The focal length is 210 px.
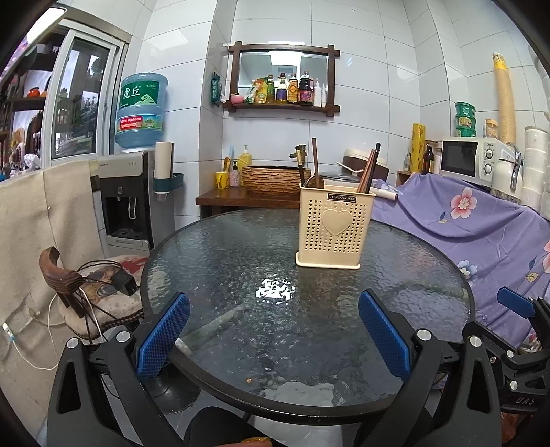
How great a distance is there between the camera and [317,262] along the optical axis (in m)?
0.414

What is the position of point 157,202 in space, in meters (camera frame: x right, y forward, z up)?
(-0.569, 0.906, 0.141)

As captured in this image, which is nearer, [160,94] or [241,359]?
[241,359]

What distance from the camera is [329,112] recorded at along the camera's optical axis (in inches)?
47.61

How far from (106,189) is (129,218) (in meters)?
0.196

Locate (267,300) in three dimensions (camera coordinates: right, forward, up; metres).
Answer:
(-0.011, 0.316, -0.107)

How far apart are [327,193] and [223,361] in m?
0.305

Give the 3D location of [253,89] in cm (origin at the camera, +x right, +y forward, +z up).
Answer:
(-13.8, 114.2, 91.7)

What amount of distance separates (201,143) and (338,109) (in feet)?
2.980

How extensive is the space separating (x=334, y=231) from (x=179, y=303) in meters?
0.333

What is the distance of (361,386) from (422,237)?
845 mm

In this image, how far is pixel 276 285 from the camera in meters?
0.353

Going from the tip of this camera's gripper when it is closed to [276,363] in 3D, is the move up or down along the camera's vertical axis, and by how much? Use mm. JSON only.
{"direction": "down", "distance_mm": 114}

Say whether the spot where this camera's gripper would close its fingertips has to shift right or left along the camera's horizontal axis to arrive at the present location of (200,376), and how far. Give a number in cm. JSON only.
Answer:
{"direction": "left", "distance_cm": 7.7}

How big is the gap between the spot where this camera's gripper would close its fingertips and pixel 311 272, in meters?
0.283

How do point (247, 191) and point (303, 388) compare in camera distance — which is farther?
point (247, 191)

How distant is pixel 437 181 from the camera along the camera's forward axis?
88.9 centimetres

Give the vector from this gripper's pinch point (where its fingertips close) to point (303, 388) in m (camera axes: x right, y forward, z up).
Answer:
(0.030, 0.041, -0.127)

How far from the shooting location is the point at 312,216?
378mm

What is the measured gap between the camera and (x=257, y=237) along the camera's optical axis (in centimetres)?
56.0

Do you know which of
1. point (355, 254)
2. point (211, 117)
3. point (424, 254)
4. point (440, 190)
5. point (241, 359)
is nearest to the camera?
point (241, 359)

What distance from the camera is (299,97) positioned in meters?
1.133

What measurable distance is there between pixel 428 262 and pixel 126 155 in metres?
1.179

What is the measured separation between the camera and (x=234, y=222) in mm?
662

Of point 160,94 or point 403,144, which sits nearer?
point 160,94

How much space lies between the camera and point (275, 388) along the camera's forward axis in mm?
172

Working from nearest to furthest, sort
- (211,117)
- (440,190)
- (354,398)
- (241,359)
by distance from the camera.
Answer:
(354,398) → (241,359) → (440,190) → (211,117)
